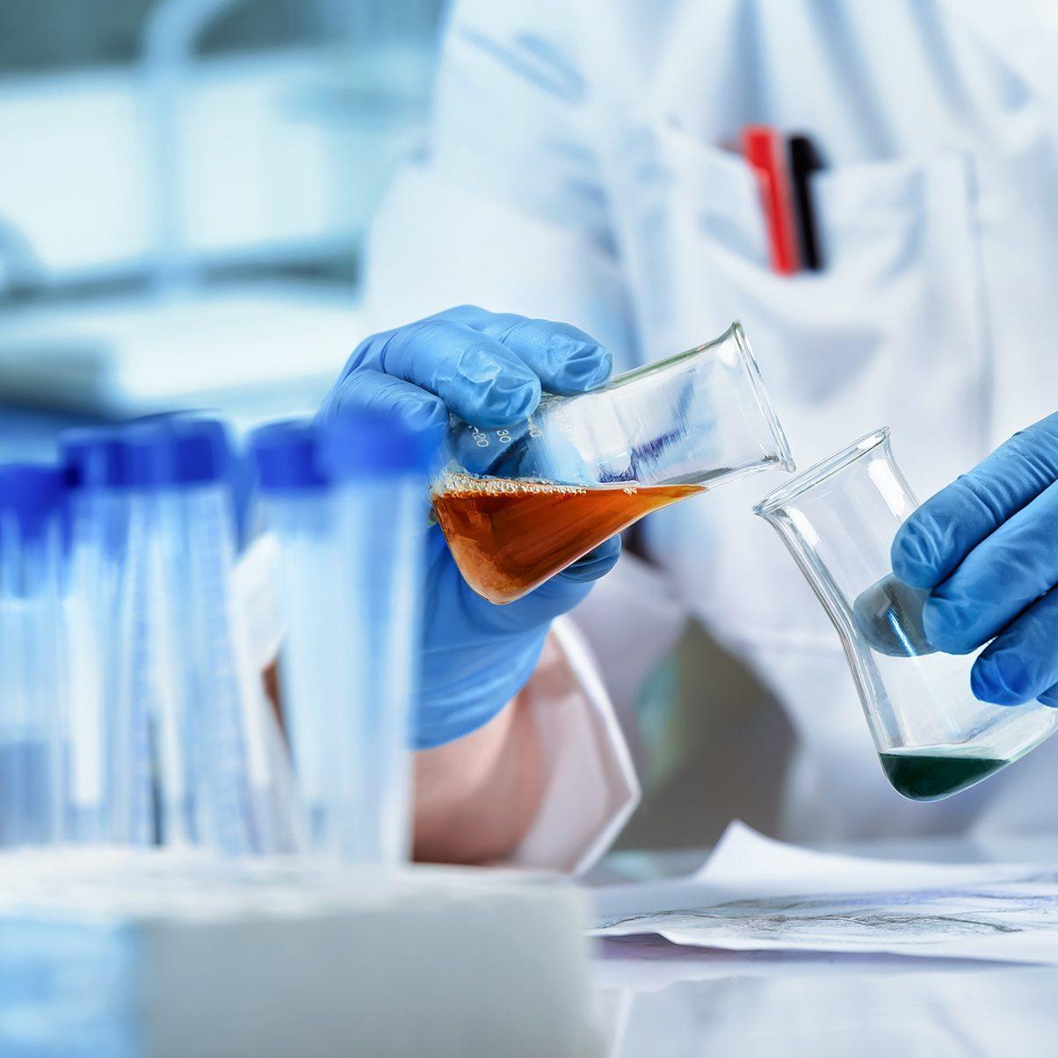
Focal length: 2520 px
The 3D distance between the glass erlenmeyer flask seen at column 892, row 628 and the clear plastic container seen at column 347, row 621 comes to 21 centimetres.
Along the camera's viewing axis, the clear plastic container seen at column 347, row 621 is 58 centimetres out.
Of the pair the surface at column 1019, row 317 and the glass erlenmeyer flask seen at column 892, row 628, the one farther out is the surface at column 1019, row 317.
The distance between the lens and the surface at column 901, row 336 is 110 centimetres.
The Euclidean distance from the surface at column 1019, row 317 to the surface at column 901, row 336 measures 5 centimetres.
The surface at column 833, row 346 appears at a camera distance of 111 centimetres.
Looking through the camera, the surface at column 853, row 312 is about 111 centimetres away.
